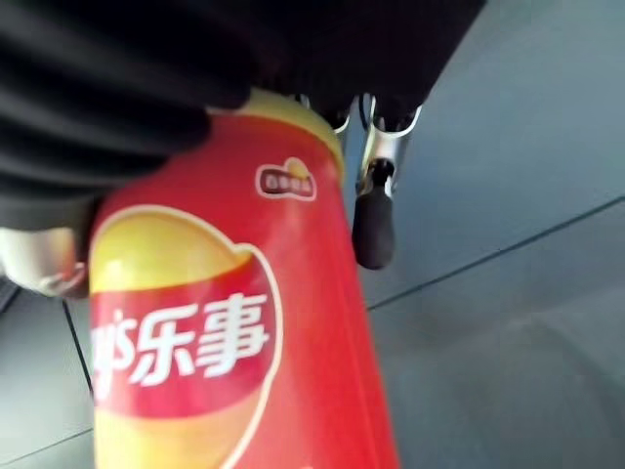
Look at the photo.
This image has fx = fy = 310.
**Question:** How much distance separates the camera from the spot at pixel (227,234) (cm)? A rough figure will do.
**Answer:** ~6 cm

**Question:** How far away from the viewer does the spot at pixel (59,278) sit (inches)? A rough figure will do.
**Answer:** ~3 in

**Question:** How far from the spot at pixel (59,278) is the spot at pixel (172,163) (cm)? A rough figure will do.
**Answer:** ~4 cm

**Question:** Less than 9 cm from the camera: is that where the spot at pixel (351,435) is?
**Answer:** yes

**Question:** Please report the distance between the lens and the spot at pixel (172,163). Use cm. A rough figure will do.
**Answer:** ~6 cm

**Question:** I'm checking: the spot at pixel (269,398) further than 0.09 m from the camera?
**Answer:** no

